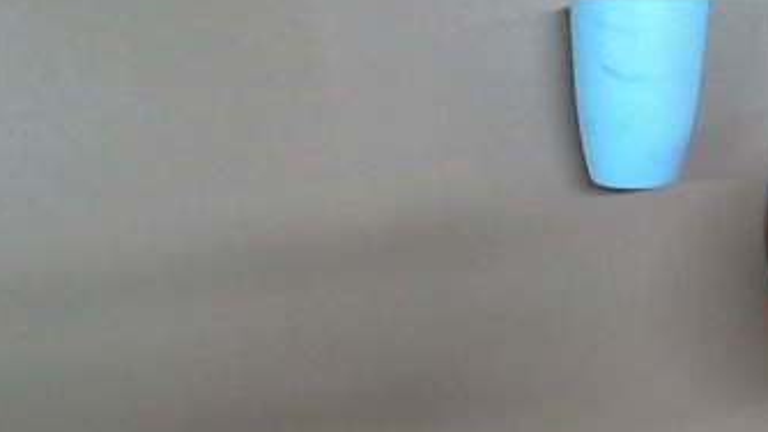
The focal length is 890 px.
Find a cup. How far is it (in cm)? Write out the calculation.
Pixel: (640, 90)
Endpoints: (573, 93), (700, 93)
Size in pixels = 700 - 573 = 127 px
True size ≈ 7.2 cm
Depth = focal length · true size / size in pixels = 890 · 7.2 / 127 = 50.5 cm
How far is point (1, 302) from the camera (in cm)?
59.3
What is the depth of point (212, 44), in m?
0.544
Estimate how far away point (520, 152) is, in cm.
56.0
